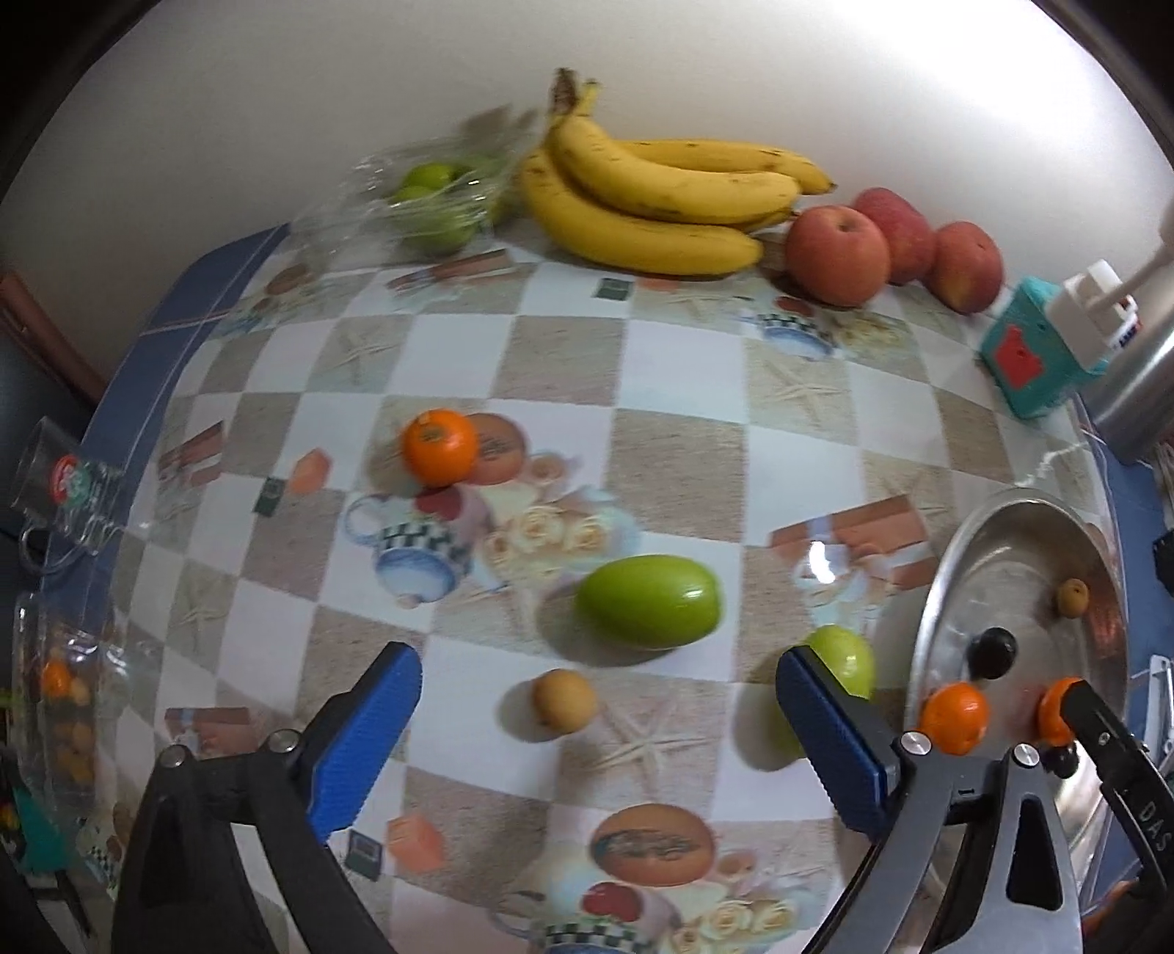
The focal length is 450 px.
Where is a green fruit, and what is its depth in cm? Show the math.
Location: (658, 601)
Endpoints: (576, 602), (720, 602)
Size in pixels = 720 - 576 = 144 px
Physical size: about 5.5 cm
Distance = focal length * physical size / size in pixels = 450 * 5.5 / 144 = 17.2 cm
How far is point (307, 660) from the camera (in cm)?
18.5
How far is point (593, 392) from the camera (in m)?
0.228
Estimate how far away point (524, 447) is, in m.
0.220
